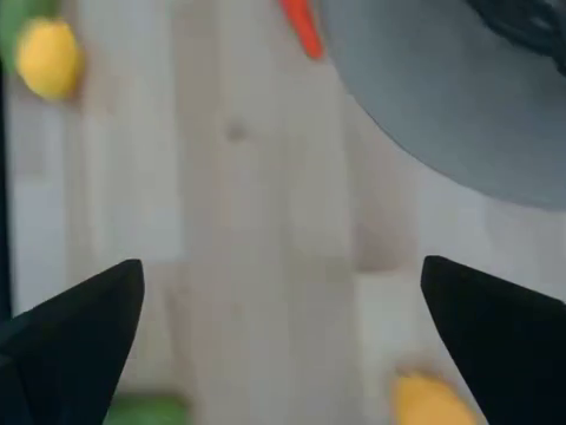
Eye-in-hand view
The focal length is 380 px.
Question: What's the distance between the point at (369, 233) and the wooden table at pixel (225, 177), in centimeters?
Answer: 13

Question: Work out how far the wooden table at pixel (225, 177) is from the camera's viewpoint. Measure in centimeters.
Answer: 32

Question: What distance separates the point at (192, 385) from the camera, in centimeters?
Answer: 32

Question: Find the depth of the point at (25, 215). Measure in centimeters.
Answer: 36

Question: I want to know how far the point at (258, 393) is from the camera. Measure in centimeters.
Answer: 31

Question: I'm wondering how far the point at (258, 393) is from the point at (335, 252). Measure in centimeters.
Answer: 13

Question: Please tell me the depth of the point at (369, 233) as seen from the camera. Measure in centimeters.
Answer: 30

Question: If I'm looking through this camera, how far away is the point at (10, 86), in centimeters?
Answer: 37

